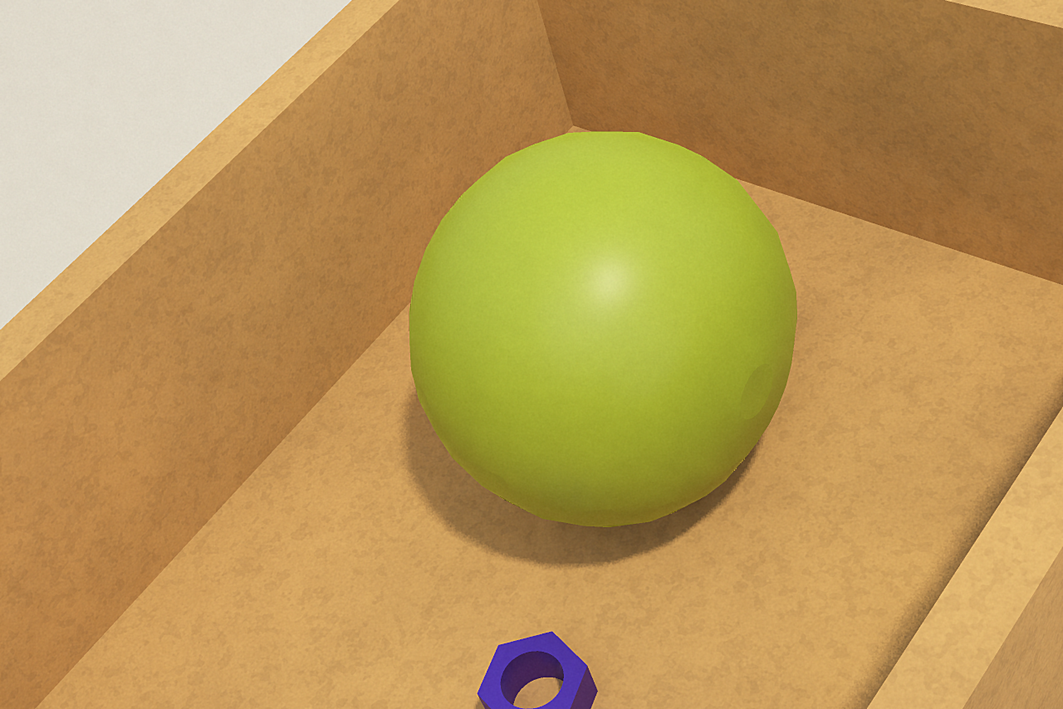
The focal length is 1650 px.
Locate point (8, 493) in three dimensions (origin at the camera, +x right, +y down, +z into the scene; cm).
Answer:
(-10.4, 2.8, 32.9)

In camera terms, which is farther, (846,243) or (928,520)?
(846,243)

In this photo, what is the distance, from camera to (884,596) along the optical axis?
324 millimetres

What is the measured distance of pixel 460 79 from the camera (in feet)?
1.299

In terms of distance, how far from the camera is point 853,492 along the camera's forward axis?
342mm

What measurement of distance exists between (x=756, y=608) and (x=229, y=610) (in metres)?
0.115

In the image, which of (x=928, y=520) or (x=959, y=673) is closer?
(x=959, y=673)

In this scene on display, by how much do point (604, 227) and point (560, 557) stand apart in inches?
3.28

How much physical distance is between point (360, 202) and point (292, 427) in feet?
0.183

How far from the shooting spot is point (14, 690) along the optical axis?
1.143ft

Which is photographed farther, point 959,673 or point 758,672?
point 758,672

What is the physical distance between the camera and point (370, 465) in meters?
0.378

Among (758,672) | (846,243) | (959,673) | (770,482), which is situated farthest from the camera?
(846,243)

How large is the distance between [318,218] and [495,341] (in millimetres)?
89

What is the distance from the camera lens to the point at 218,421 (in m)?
0.370

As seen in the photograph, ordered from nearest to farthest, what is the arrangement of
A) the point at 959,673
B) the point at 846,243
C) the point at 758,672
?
the point at 959,673
the point at 758,672
the point at 846,243

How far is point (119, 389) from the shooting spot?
0.343m

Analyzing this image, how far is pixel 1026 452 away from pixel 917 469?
0.022 m

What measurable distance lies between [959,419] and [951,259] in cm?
4.7

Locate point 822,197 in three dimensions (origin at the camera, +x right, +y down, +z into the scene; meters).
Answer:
(0.070, -0.038, 0.395)

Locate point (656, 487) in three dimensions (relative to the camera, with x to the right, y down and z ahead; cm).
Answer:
(2.4, 2.5, 31.0)

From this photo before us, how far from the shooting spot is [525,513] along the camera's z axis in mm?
358

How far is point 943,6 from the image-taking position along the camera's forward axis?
12.86 inches
